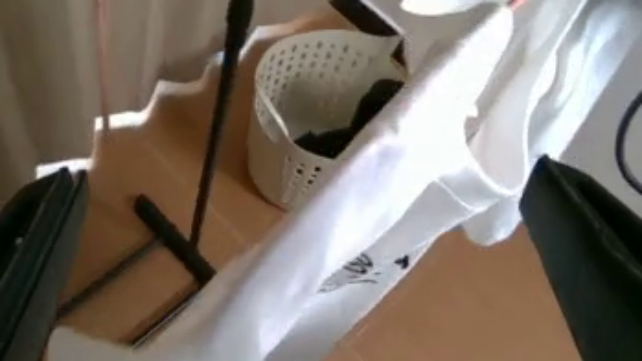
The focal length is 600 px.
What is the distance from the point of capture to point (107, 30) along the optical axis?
114.7 cm

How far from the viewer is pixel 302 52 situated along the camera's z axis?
1.478 metres

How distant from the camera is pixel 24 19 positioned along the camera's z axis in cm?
97.6

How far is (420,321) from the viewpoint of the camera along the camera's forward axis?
1502 millimetres

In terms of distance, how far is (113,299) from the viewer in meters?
1.296

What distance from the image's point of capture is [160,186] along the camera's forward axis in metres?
1.476

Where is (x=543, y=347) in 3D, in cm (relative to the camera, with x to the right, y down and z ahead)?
(54.7, 41.6, 153.0)

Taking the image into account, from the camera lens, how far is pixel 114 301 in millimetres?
1293

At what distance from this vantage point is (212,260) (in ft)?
4.578

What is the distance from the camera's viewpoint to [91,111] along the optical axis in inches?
51.31

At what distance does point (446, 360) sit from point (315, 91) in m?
0.742

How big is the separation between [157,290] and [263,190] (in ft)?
1.189

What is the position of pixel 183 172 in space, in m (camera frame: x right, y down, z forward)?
(-0.358, -0.020, 1.512)

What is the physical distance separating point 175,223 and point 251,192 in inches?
8.42

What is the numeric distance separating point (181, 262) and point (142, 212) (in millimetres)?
157

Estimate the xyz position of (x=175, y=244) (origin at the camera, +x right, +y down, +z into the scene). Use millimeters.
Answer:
(-347, 151, 1386)

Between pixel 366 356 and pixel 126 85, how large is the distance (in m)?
0.842

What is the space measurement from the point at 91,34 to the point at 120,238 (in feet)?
1.607
